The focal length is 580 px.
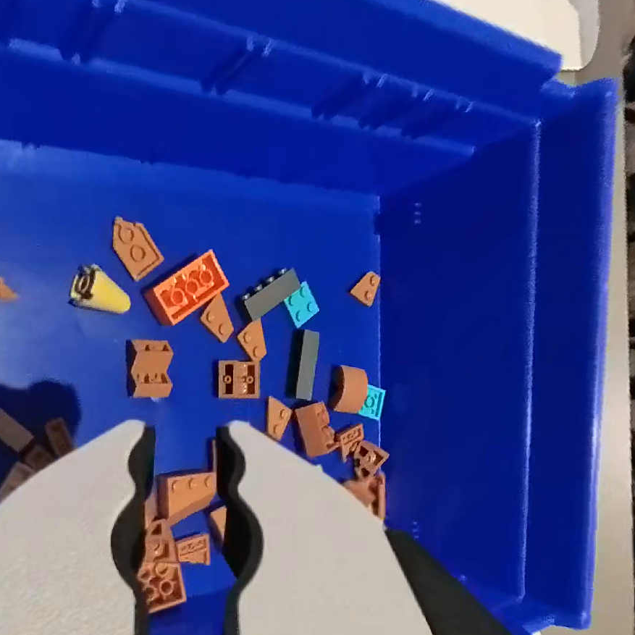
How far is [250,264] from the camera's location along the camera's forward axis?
275 millimetres

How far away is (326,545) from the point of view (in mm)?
89

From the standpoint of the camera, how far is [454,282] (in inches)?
11.86

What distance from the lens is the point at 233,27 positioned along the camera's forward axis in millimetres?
184

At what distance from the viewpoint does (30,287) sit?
20.6cm

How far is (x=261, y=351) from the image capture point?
269 millimetres

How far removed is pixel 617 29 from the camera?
19.80 inches
